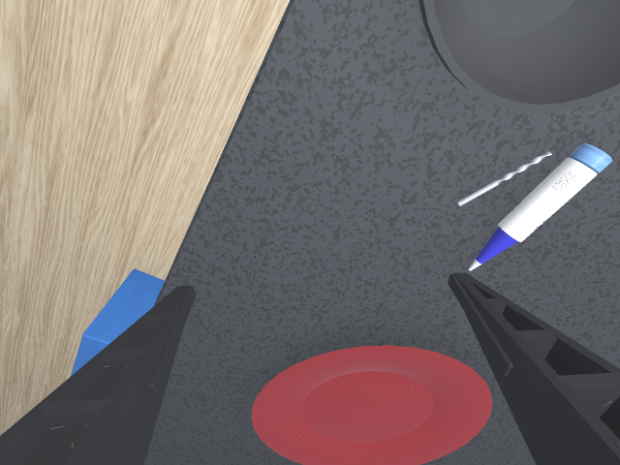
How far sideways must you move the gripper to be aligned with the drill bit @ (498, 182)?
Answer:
107 millimetres right
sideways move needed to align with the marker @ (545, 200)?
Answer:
128 millimetres right
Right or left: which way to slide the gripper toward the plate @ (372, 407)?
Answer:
right
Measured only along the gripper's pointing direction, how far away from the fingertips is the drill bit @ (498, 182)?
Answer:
about 84 millimetres
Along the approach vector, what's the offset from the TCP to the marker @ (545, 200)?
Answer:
about 72 millimetres
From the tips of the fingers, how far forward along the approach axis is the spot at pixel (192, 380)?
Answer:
about 91 millimetres
